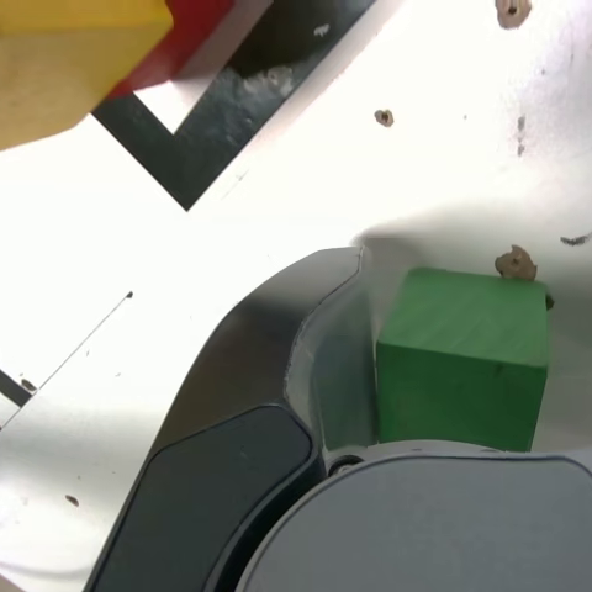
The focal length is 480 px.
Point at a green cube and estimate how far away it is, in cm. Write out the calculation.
Position in the image: (466, 358)
Edge pixels: (376, 353), (548, 364)
Apparent span = √((548 − 376)² + (364 − 353)²) = 172 px
Real span ≈ 4.0 cm
Distance = focal length × real span ÷ apparent span = 480 × 4.0 ÷ 172 = 11.2 cm
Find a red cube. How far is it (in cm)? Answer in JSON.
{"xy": [184, 42], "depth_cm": 11.9}
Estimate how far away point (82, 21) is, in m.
0.071
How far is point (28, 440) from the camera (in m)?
0.282
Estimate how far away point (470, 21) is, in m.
0.111
